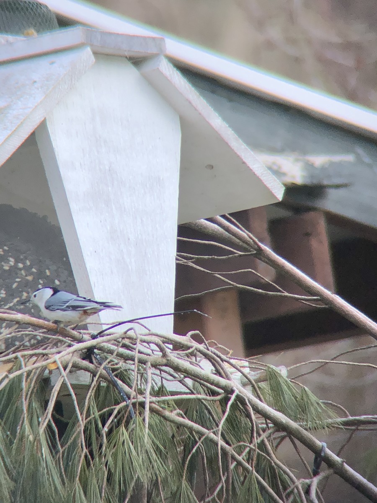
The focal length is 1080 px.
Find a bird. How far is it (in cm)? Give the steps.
Pixel: (67, 306)
Opposite edges: (28, 301), (120, 309)
Size in pixels = √((120 − 28)² + (309 − 301)²) = 92 px
Real size ≈ 13.3 cm
Depth = focal length × real size / size in pixels = 1080 × 13.3 / 92 = 156.1 cm
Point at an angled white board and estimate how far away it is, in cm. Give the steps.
Pixel: (116, 187)
Opposite edges: (100, 55), (134, 316)
Size in pixels = √((134 − 100)² + (316 − 55)²) = 263 px
Real size ≈ 39.4 cm
Depth = focal length × real size / size in pixels = 1080 × 39.4 / 263 = 161.8 cm
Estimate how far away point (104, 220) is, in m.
1.572
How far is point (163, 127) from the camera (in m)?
1.707
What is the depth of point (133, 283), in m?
1.595
